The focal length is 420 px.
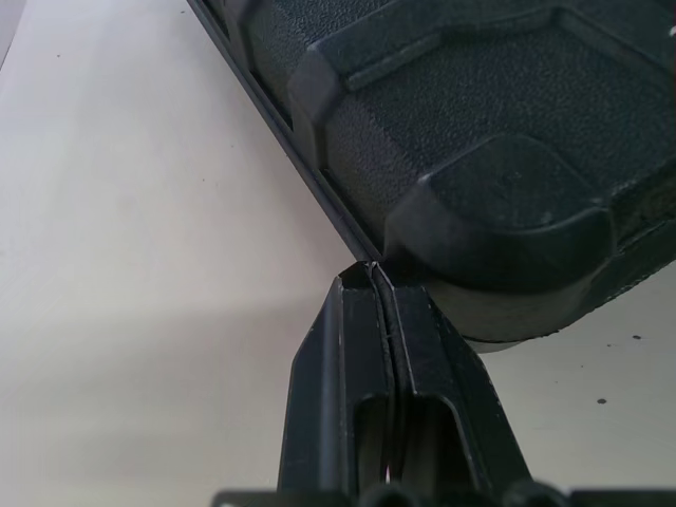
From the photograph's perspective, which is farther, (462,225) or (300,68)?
(300,68)

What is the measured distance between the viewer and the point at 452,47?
0.089 metres

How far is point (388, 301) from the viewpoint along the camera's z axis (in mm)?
76

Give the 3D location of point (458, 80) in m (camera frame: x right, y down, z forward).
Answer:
(0.025, -0.036, 0.085)

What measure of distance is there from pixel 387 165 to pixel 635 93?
51 mm

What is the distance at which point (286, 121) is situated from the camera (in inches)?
5.00

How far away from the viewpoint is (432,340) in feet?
0.217

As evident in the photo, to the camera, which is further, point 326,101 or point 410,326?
point 326,101

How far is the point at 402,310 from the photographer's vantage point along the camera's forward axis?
72mm

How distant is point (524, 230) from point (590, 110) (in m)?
0.032

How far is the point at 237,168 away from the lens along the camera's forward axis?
15.9 centimetres

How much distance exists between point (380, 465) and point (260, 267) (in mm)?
85

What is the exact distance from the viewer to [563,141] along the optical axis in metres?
0.077

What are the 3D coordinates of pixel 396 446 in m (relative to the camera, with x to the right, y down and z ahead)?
(0.009, 0.029, 0.063)

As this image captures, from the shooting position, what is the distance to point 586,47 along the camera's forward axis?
0.086 meters

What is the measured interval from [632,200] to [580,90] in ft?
0.082

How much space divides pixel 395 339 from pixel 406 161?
0.033 metres

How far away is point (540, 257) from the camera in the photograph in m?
0.070

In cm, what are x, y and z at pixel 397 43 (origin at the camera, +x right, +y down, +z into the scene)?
(1.3, -4.6, 8.9)

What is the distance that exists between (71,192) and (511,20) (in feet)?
0.539

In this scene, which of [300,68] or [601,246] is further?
[300,68]
